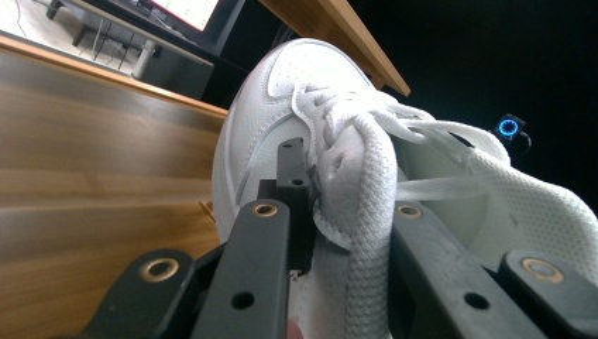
<question>Estimate depth: pixel (484, 173).
a: 0.045 m
b: 0.091 m</question>
<answer>b</answer>
<question>Estimate the distance between the camera and pixel (373, 213).
a: 0.037 m
b: 0.074 m</question>
<answer>b</answer>
<question>Calculate the distance from pixel (199, 221) to pixel (583, 254).
a: 0.538 m
b: 0.837 m</question>
<answer>a</answer>
